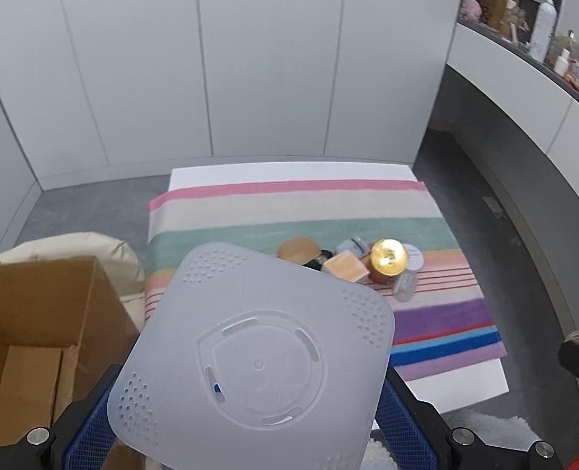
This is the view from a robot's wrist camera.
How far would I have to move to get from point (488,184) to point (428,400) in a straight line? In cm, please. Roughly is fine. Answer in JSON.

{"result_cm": 161}

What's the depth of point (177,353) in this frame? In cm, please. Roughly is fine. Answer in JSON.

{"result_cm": 9}

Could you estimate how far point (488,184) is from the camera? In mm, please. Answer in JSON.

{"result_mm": 1579}

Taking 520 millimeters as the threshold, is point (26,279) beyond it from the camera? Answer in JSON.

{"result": false}

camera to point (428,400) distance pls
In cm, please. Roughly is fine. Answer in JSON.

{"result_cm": 38}

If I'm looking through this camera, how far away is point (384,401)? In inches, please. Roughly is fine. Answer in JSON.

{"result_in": 4}

